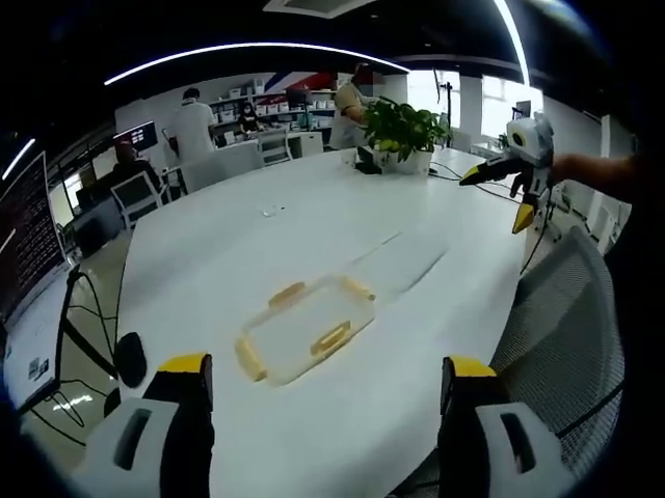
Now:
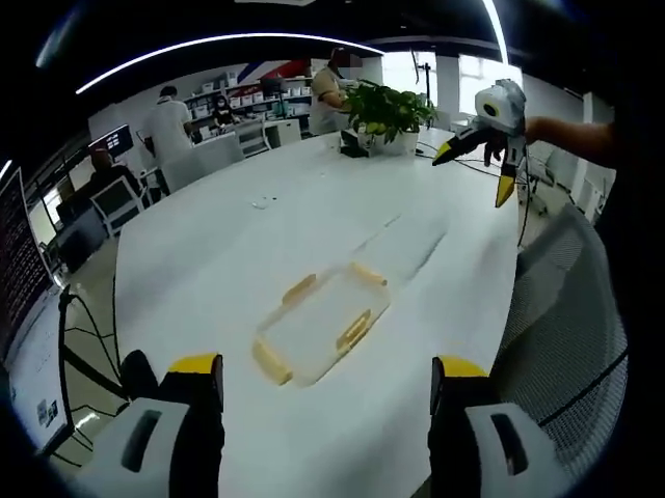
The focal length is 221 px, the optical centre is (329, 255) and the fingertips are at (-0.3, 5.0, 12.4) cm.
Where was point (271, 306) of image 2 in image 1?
[260, 308]
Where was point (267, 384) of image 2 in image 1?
[244, 379]
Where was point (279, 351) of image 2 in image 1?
[258, 349]
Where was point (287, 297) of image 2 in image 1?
[273, 300]
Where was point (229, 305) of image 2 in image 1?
[222, 303]
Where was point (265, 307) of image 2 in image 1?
[254, 308]
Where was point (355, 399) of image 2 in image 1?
[329, 407]
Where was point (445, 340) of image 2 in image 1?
[426, 355]
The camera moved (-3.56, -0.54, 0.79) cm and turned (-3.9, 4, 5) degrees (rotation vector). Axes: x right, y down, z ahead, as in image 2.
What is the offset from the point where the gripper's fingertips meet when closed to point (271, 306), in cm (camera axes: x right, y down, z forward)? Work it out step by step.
Same point in image 1: (260, 308)
Lens distortion: small
Without the rotation = (260, 308) rotated by (3.9, -4, -5) degrees = (248, 300)
Shift in x = 248 - 271 = -23 px
Pixels from centre = 248 - 329 = -81 px
Depth = (focal length · move right - pixels from centre · move ahead) / shift = (221 · (-3.56) - (-81) · 0.79) / (-23) = (-786.76 - (-63.99)) / (-23) = -722.77 / (-23) = 31.4 cm
Right of the camera ≈ -8.7 cm
Down from the camera ≈ 7.5 cm
From the fingertips = (right, down, depth) - fingertips = (-8.7, 7.5, 31.4) - (-0.3, 5.0, 12.4) = (-8.4, 2.5, 19.0) cm
If I closed now, would that point be between the fingertips? no
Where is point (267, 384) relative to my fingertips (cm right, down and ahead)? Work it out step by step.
Same point in image 1: (244, 379)
Lens distortion: too large to triangulate
Depth by eye ≈ 21.8 cm
Right of the camera ≈ -7.3 cm
Down from the camera ≈ 15.0 cm
From the fingertips = (right, down, depth) - fingertips = (-7.3, 15.0, 21.8) - (-0.3, 5.0, 12.4) = (-7.0, 10.0, 9.4) cm
If I closed now, would that point be between the fingertips? no
